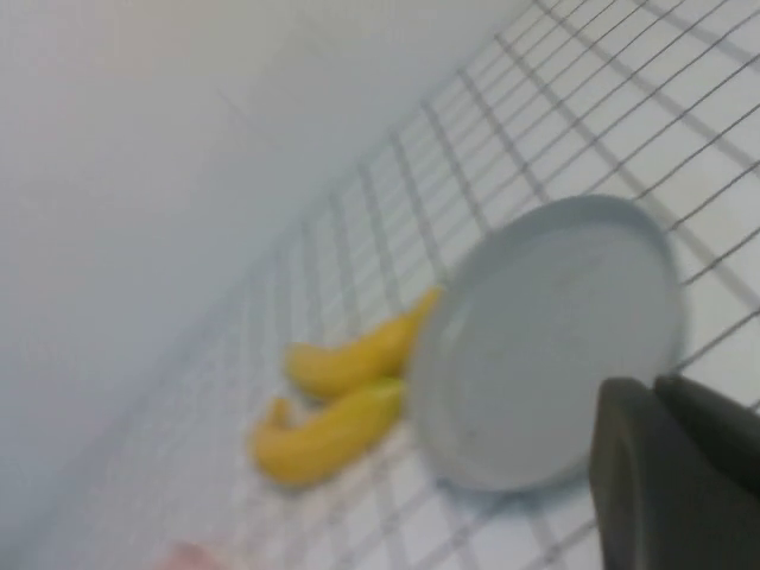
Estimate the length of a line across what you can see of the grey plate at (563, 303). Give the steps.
Physical size ≈ 17.7 cm
Opposite edges: (431, 462), (652, 222)
Size in pixels = √((652 − 431)² + (462 − 222)²) = 326 px
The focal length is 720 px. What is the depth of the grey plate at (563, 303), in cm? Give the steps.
Distance from the camera = focal length × physical size / size in pixels = 720 × 17.7 / 326 = 39.1 cm
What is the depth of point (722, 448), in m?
0.094
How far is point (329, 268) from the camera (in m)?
0.711
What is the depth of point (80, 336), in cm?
83.9
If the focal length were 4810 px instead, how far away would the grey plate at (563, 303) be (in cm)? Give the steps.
Distance from the camera = focal length × physical size / size in pixels = 4810 × 17.7 / 326 = 261.2 cm
